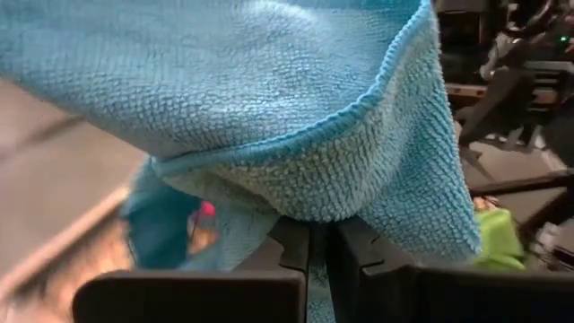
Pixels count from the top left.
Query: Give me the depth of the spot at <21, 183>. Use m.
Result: 1.514 metres
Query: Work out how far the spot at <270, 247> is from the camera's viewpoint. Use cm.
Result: 6.8 centimetres
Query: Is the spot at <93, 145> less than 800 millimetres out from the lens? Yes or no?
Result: no
